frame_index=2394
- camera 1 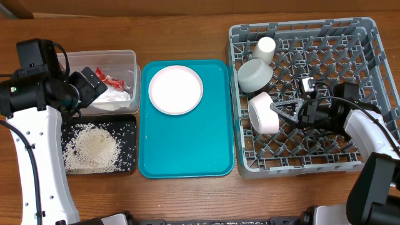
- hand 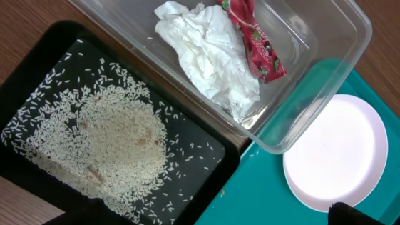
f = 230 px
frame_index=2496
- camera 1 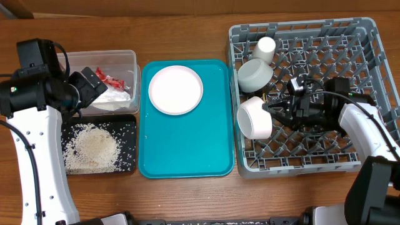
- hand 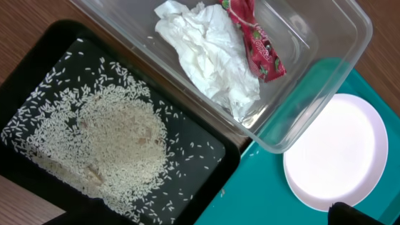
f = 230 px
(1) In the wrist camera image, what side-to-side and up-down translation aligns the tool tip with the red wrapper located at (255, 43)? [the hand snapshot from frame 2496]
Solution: Right by 0.045 metres, then up by 0.041 metres
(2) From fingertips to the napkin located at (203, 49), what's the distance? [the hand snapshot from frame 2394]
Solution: 0.237 metres
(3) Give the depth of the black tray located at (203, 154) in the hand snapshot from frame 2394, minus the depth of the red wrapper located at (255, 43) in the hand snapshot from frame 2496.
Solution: 0.056 metres
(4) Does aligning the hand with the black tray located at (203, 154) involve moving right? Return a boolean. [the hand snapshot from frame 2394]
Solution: False
